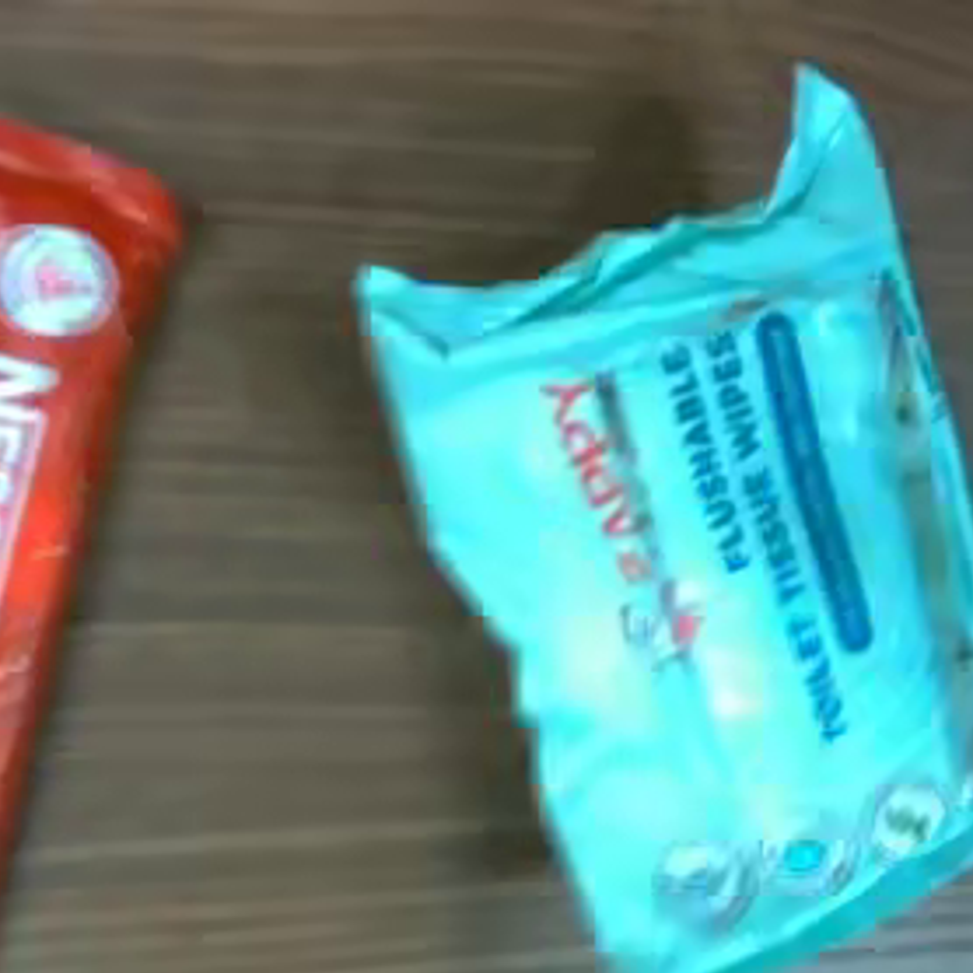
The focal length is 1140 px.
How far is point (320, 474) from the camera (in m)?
0.178
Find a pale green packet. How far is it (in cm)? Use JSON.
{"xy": [673, 404], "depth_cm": 14.9}
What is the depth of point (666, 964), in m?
0.166
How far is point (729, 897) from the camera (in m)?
0.165
